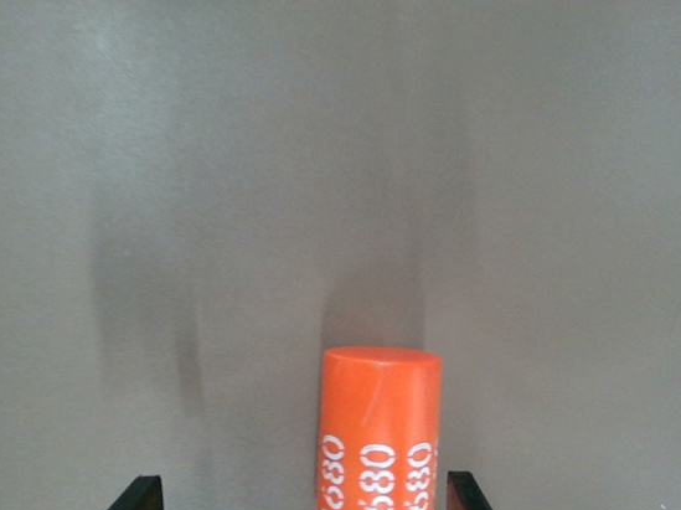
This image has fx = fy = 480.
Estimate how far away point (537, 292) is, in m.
0.226
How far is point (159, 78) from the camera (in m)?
0.189
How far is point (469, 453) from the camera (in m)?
0.222
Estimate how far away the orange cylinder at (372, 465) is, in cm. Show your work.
True size ≈ 4.5 cm
Endpoints: (317, 463), (435, 468)
Apparent size = √((435 - 317)² + (468 - 463)²) = 118 px
Distance = focal length × true size / apparent size = 480 × 4.5 / 118 = 18.3 cm
